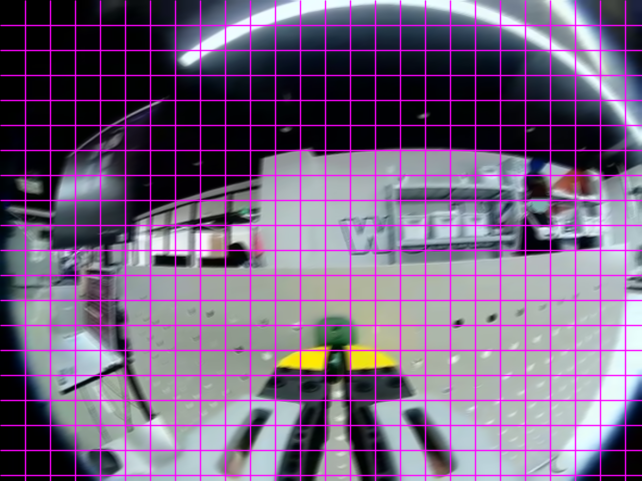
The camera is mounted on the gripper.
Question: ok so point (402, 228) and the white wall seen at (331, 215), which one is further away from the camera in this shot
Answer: The white wall seen at (331, 215)

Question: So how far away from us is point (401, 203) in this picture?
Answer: 8 feet

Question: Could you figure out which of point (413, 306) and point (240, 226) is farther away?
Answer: Point (240, 226)

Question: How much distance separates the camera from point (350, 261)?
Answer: 9 feet

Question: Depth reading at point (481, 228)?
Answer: 6 feet

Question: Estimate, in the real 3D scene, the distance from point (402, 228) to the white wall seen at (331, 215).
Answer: 3 feet

